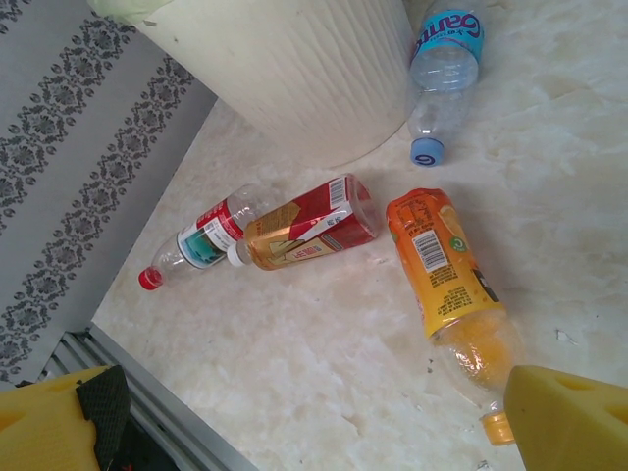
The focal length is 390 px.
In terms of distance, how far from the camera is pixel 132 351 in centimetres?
56.7

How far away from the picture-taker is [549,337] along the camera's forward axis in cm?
29.1

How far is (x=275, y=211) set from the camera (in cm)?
42.7

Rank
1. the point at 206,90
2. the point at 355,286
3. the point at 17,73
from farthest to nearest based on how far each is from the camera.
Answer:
the point at 206,90, the point at 17,73, the point at 355,286

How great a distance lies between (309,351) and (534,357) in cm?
20.7

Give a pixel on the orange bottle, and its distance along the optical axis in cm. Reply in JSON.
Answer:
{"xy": [442, 266], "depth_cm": 29.9}

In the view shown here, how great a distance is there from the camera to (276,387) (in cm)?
40.4

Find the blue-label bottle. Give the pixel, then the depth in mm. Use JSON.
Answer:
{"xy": [444, 59], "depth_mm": 394}

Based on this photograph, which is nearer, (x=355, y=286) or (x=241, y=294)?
(x=355, y=286)

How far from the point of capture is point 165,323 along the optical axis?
55.2cm

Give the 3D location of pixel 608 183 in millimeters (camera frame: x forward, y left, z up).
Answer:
(313, -242, 46)

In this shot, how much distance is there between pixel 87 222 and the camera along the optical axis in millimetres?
697

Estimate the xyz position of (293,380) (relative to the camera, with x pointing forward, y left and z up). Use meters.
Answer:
(0.397, 0.021, -0.145)

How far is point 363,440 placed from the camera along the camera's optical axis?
0.333 metres

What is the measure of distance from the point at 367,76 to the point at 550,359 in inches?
12.02

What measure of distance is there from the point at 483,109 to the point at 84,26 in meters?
0.647

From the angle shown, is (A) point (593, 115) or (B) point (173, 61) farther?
(B) point (173, 61)

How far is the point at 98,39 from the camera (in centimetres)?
65.6

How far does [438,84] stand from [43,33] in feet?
2.000
